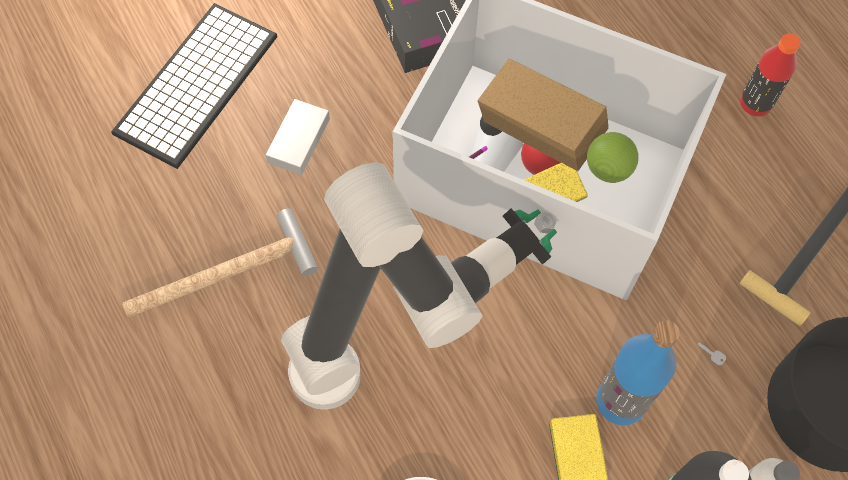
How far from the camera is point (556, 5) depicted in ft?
6.10

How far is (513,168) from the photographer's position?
1.72 meters

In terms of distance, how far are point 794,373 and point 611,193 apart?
0.40 meters

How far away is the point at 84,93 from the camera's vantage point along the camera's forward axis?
1.77m

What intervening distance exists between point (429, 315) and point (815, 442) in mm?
595

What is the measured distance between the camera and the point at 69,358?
1575mm

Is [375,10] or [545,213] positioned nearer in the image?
[545,213]

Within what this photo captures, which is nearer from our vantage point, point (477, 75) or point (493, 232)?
point (493, 232)

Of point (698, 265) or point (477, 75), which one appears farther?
point (477, 75)

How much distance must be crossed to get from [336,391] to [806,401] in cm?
69.7

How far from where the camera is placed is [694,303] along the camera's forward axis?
162.6cm

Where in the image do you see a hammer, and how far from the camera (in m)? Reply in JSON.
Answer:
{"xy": [233, 267], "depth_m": 1.614}

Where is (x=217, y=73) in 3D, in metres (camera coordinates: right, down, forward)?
(-0.349, -0.281, 1.773)

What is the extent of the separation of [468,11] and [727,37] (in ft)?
1.71

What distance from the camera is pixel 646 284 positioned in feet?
5.38

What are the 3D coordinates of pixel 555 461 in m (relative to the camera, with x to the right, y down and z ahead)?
(0.190, 0.320, 1.517)

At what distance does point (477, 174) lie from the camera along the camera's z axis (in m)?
1.49

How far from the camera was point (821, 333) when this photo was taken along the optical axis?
1538 millimetres
